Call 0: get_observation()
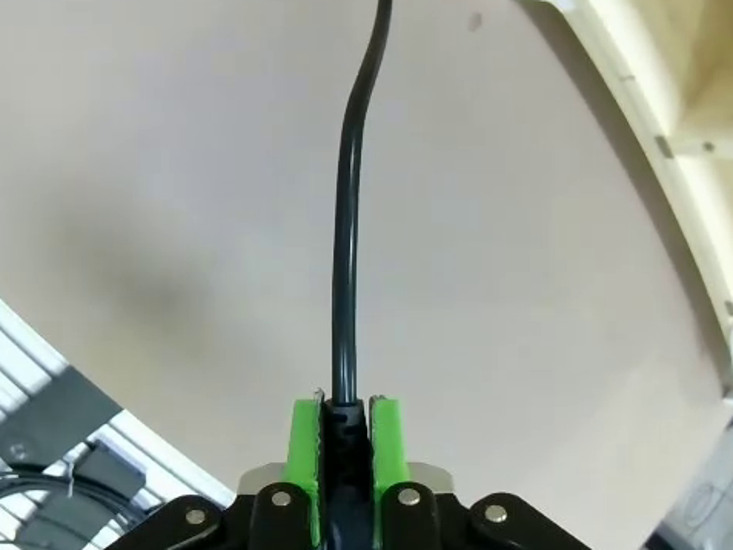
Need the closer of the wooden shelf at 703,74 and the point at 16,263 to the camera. the point at 16,263
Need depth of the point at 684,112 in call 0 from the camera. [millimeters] ~371 mm
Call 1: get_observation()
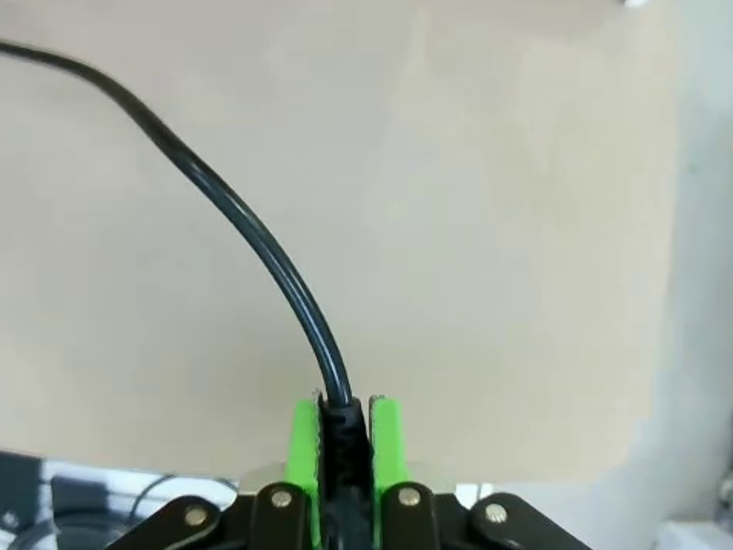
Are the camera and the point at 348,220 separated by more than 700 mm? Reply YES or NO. NO
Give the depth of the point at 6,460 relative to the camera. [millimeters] ~465 mm
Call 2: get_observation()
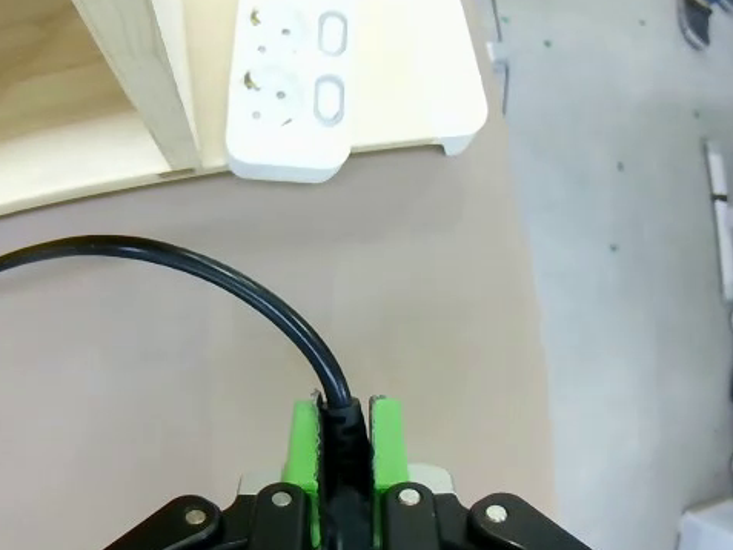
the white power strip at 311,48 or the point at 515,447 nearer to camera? the white power strip at 311,48
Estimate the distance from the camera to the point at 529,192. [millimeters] ~1427 mm
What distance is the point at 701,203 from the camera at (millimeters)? ~1567 mm
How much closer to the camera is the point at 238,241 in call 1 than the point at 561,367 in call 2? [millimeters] 1071 mm
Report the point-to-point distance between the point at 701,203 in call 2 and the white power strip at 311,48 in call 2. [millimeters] ~1687 mm
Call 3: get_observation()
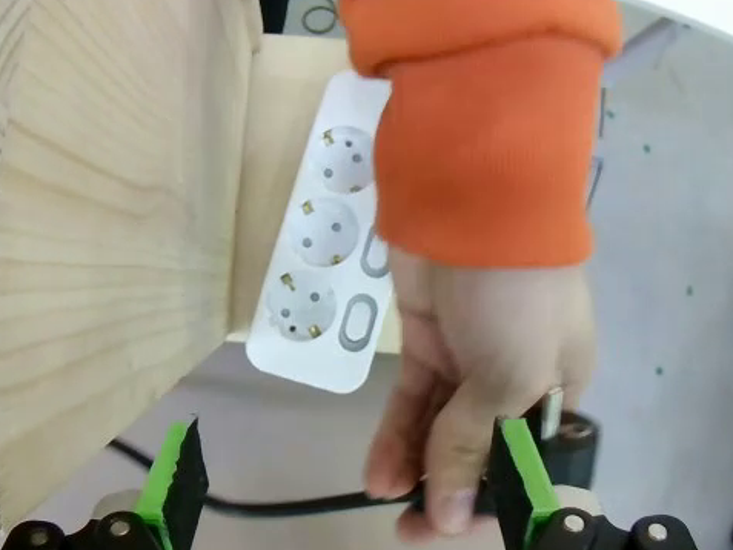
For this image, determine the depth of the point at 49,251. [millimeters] ~90 mm
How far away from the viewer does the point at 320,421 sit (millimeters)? ~390 mm
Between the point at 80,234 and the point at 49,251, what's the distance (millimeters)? ~14 mm
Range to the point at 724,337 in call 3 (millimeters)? ~1422 mm
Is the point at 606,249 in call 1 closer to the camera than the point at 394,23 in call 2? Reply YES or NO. NO
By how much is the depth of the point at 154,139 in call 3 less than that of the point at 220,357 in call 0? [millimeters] 190 mm
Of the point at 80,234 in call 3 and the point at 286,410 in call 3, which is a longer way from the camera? the point at 286,410 in call 3
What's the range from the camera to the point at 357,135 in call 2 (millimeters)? ~342 mm
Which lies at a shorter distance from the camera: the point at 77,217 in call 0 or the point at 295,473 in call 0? the point at 295,473 in call 0
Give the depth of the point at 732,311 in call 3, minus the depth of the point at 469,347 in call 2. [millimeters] 1018 mm
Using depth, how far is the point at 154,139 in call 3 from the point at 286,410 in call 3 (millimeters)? ~274 mm
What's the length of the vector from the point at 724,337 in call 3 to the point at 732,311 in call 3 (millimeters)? ~83 mm
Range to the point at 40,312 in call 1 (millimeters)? ~339 mm
